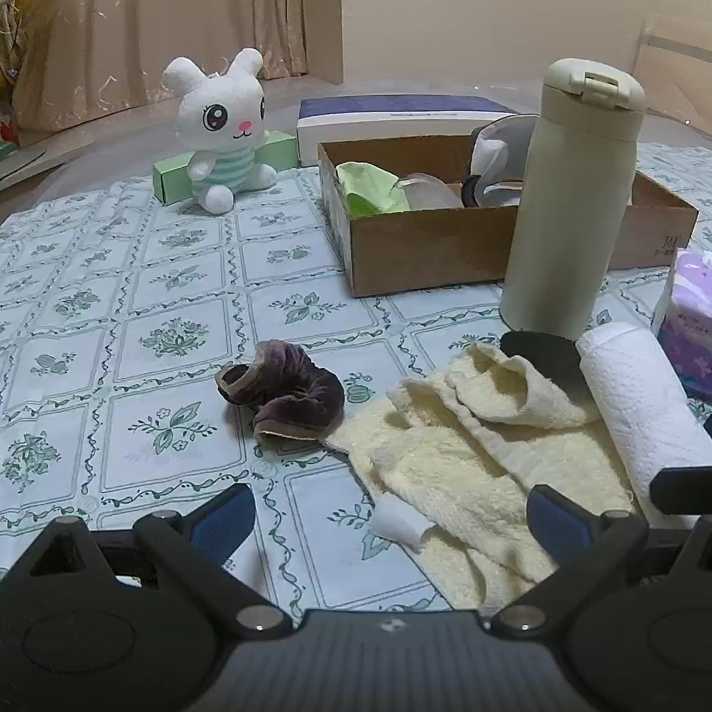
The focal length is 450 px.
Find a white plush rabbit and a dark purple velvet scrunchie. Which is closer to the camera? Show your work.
White plush rabbit: pixel (220, 129), depth: about 39.1 cm
Dark purple velvet scrunchie: pixel (282, 400), depth: about 20.9 cm
Comparison: 20.9 < 39.1
Closer to the camera: dark purple velvet scrunchie
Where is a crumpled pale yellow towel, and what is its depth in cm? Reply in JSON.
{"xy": [482, 456], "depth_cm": 20.0}
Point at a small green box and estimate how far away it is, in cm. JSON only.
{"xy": [173, 178], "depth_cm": 46.3}
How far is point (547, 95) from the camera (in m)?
0.201
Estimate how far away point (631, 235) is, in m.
0.337
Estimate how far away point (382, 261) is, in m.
0.305
